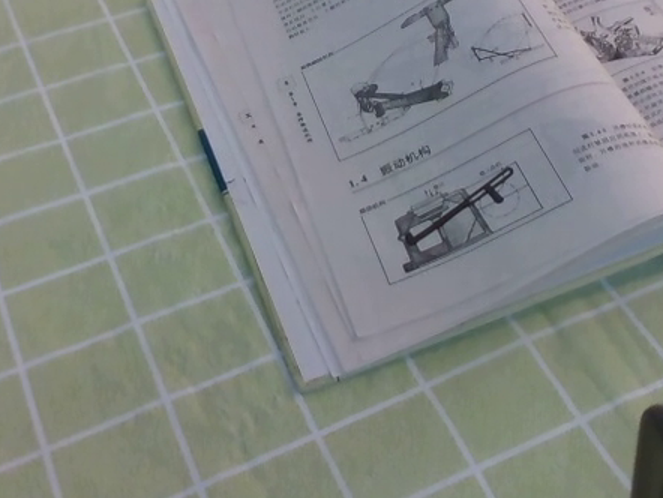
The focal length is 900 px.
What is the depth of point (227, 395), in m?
0.38
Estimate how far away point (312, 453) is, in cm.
35.9
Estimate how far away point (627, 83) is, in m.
0.46
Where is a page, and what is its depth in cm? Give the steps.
Pixel: (464, 147)
Edges: (300, 193), (571, 27)
Span in pixels = √((571 - 300)² + (193 - 27)²) = 318 px
Real span ≈ 15.8 cm
Depth = focal length · real span / span in pixels = 900 · 15.8 / 318 = 44.7 cm
